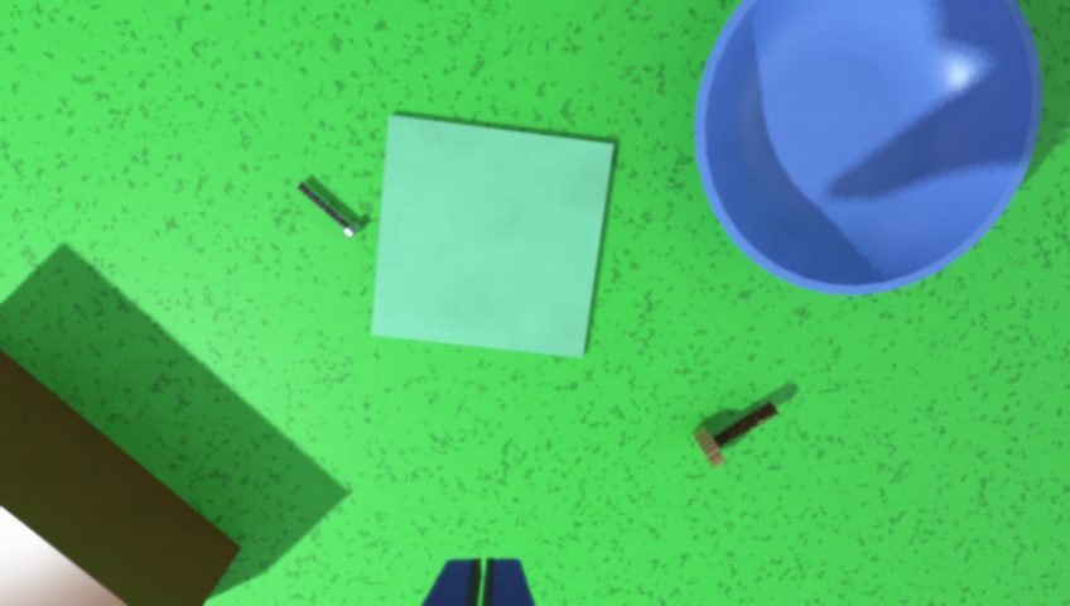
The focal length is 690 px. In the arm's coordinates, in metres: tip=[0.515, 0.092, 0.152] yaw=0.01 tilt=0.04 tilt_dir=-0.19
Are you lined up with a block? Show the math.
Block: at (91, 514)
Spot straight below the gripper: (493, 380)
Gap right in the image ≈ -0.123 m
Gap up in the image ≈ -0.030 m
Image right, in the arm's axes = (cos(yaw), sin(yaw)) = (cos(0.01), sin(0.01)) = (1.000, 0.010)
Image up, in the arm's axes = (-sin(yaw), cos(yaw)) = (-0.010, 1.000)
Move = gap right × image right + gap up × image up = -0.123 × (1.000, 0.010) + (-0.030) × (-0.010, 1.000) = (-0.123, -0.031) m
New position = tip + move = (0.515, 0.092) + (-0.123, -0.031) = (0.392, 0.061) m
Length of the move = √((-0.123)² + (-0.031)²) = 0.127 m
Lined up (within 0.02 m)? 0.127 ≥ 0.02, so no
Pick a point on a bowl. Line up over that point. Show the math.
Bowl: at (866, 134)
Spot straight below the gripper: (493, 380)
Gap right in the image ≈ 0.125 m
Gap up in the image ≈ 0.084 m
Image right, in the arm's axes = (cos(yaw), sin(yaw)) = (cos(0.01), sin(0.01)) = (1.000, 0.010)
Image up, in the arm's axes = (-sin(yaw), cos(yaw)) = (-0.010, 1.000)
Move = gap right × image right + gap up × image up = 0.125 × (1.000, 0.010) + 0.084 × (-0.010, 1.000) = (0.124, 0.085) m
New position = tip + move = (0.515, 0.092) + (0.124, 0.085) = (0.639, 0.177) m
Length of the move = √(0.124² + 0.085²) = 0.150 m
Lined up before moving (within 0.02 m)? 0.150 ≥ 0.02, so no
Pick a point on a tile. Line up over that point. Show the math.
Tile: at (488, 236)
Spot straight below the gripper: (493, 380)
Gap right in the image ≈ 0.001 m
Gap up in the image ≈ 0.051 m
Image right, in the arm's axes = (cos(yaw), sin(yaw)) = (cos(0.01), sin(0.01)) = (1.000, 0.010)
Image up, in the arm's axes = (-sin(yaw), cos(yaw)) = (-0.010, 1.000)
Move = gap right × image right + gap up × image up = 0.001 × (1.000, 0.010) + 0.051 × (-0.010, 1.000) = (0.000, 0.051) m
New position = tip + move = (0.515, 0.092) + (0.000, 0.051) = (0.515, 0.143) m
Length of the move = √(0.000² + 0.051²) = 0.051 m
Lined up before moving (within 0.02 m)? 0.051 ≥ 0.02, so no
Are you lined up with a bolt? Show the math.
Bolt: at (329, 211)
Spot straight below the gripper: (493, 380)
Gap right in the image ≈ -0.051 m
Gap up in the image ≈ 0.060 m
Image right, in the arm's axes = (cos(yaw), sin(yaw)) = (cos(0.01), sin(0.01)) = (1.000, 0.010)
Image up, in the arm's axes = (-sin(yaw), cos(yaw)) = (-0.010, 1.000)
Move = gap right × image right + gap up × image up = -0.051 × (1.000, 0.010) + 0.060 × (-0.010, 1.000) = (-0.052, 0.059) m
New position = tip + move = (0.515, 0.092) + (-0.052, 0.059) = (0.463, 0.151) m
Length of the move = √((-0.052)² + 0.059²) = 0.079 m
Lined up (within 0.02 m)? 0.079 ≥ 0.02, so no
